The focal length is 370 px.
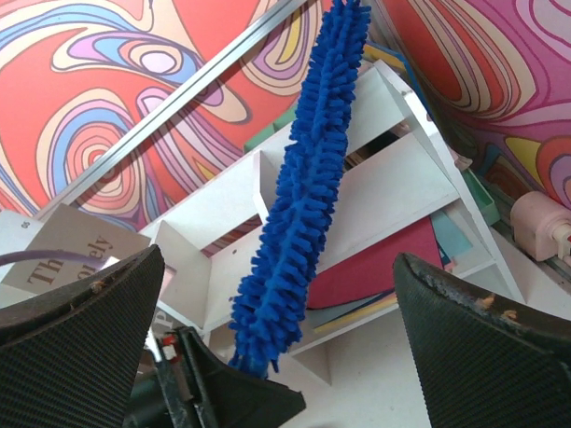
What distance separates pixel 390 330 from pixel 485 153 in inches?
13.86

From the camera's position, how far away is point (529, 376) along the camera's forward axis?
2.72 inches

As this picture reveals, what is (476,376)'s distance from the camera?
0.288 ft

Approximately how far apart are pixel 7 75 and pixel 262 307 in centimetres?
71.8

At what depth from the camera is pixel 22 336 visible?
69mm

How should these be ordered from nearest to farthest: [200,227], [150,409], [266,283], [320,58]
[150,409]
[266,283]
[320,58]
[200,227]

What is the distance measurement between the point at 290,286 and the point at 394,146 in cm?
28.9

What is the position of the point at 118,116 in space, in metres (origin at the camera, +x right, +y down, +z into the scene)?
(-0.345, -0.203, 0.758)

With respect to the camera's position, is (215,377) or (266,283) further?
(266,283)

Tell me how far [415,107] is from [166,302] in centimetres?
37.2

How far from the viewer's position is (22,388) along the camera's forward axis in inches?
2.74

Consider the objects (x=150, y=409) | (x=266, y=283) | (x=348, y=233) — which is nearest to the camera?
(x=150, y=409)

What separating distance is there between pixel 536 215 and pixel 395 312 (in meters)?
0.259

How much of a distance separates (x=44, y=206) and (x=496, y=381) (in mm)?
979

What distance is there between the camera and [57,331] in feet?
0.261

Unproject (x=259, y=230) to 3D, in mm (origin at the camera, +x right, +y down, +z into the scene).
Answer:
(-40, 26, 579)

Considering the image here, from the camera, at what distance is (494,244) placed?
436mm

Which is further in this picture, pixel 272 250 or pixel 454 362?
pixel 272 250

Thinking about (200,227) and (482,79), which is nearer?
(482,79)

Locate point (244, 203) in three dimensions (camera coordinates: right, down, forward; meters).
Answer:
(-0.060, -0.015, 0.543)

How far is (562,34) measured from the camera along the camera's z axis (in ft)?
1.017

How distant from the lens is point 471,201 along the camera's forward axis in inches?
15.61

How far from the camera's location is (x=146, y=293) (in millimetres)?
132
